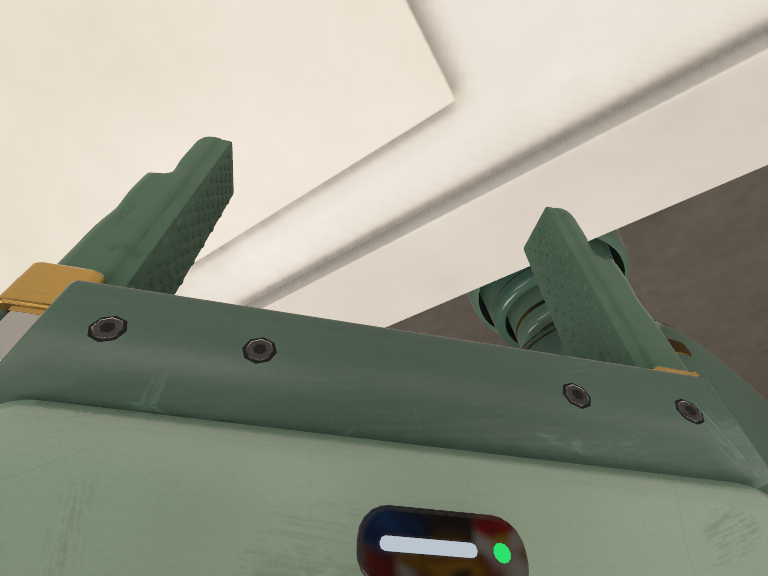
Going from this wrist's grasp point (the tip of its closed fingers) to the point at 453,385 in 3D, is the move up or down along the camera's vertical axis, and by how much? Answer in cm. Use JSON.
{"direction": "down", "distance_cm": 4.7}

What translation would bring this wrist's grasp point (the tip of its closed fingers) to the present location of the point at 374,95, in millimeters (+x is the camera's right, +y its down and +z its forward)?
(-8, -86, 102)

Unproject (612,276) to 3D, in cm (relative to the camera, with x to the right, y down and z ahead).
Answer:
(6.7, -0.3, 12.1)

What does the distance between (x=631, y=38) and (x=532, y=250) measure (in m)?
0.18

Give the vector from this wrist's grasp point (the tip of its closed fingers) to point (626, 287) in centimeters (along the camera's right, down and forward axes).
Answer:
(6.7, 3.2, -3.0)

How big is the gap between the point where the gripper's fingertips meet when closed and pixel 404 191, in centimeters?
16.5

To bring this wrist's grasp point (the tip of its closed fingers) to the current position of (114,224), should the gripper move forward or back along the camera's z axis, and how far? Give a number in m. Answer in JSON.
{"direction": "back", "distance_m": 0.057}

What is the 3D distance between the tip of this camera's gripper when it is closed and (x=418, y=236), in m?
0.17

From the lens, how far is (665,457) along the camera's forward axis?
0.201ft

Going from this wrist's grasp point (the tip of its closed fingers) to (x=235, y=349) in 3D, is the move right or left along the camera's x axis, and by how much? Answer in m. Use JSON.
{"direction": "left", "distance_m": 0.024}

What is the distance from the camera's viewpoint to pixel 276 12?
22.4cm

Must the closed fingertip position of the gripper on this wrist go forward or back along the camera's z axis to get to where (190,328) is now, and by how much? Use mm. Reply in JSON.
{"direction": "back", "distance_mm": 89}

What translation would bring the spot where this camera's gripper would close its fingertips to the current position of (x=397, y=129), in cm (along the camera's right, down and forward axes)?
(0.6, -7.0, 11.6)

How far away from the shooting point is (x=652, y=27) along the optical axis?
0.777ft

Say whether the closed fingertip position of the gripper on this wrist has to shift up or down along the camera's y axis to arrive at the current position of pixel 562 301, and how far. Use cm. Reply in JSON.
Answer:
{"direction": "down", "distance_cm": 3.6}

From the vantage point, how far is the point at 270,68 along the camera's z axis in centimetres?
24.2

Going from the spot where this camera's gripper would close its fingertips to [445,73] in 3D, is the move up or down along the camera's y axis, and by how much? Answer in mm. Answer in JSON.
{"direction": "up", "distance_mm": 101}

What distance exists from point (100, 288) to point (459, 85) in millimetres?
251

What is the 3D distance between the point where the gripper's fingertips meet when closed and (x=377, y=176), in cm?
16.0
